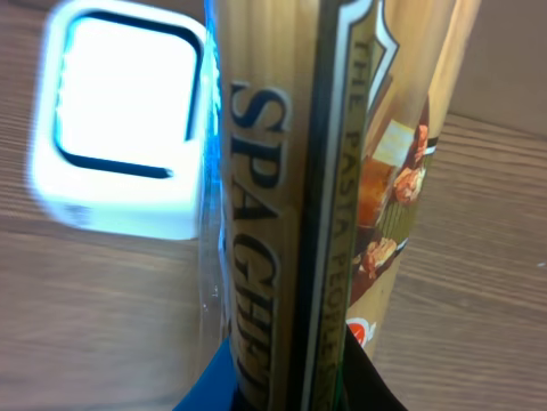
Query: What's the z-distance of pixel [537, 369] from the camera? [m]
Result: approx. 0.270 m
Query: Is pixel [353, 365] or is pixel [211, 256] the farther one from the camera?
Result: pixel [211, 256]
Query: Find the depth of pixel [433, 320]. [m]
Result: approx. 0.271 m
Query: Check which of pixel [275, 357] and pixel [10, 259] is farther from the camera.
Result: pixel [10, 259]
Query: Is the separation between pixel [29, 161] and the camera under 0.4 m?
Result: yes
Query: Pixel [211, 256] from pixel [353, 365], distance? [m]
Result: approx. 0.207 m
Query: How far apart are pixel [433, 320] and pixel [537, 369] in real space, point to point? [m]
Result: approx. 0.091 m
